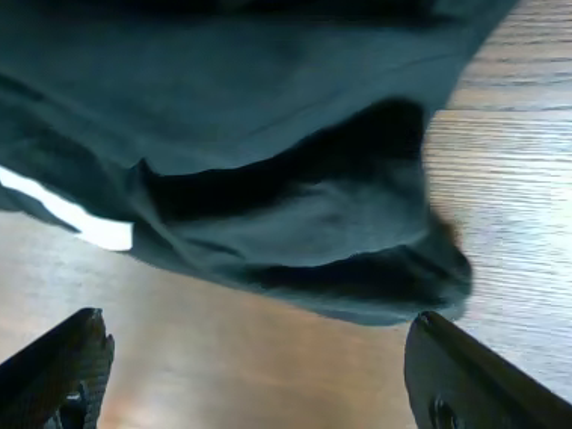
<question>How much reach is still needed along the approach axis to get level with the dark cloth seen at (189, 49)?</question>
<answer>0.065 m</answer>
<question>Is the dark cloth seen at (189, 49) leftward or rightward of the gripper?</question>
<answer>left</answer>
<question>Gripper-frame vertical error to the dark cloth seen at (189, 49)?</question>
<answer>up: 0.041 m</answer>
